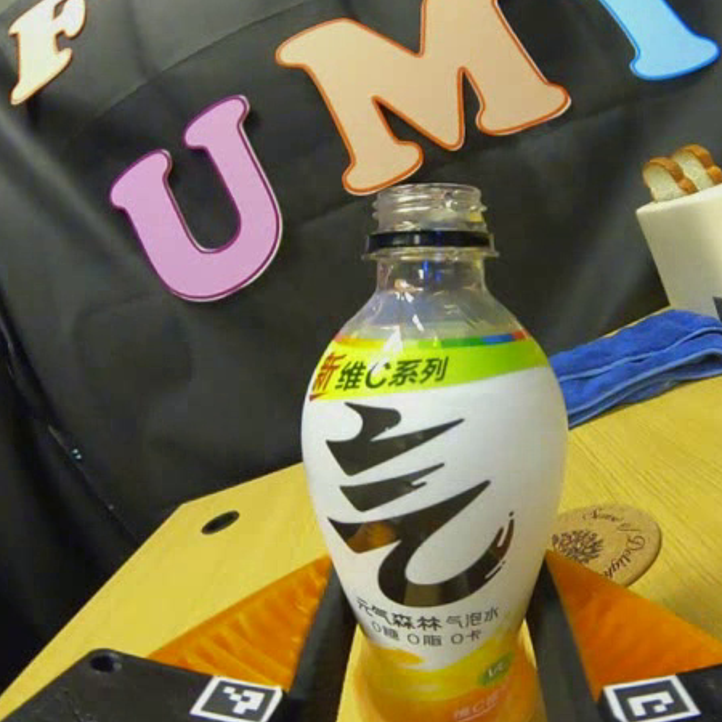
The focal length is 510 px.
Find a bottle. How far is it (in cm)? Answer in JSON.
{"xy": [434, 472], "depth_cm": 8.9}
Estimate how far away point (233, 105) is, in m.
0.65
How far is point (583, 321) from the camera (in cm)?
70.3
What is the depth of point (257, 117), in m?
0.65
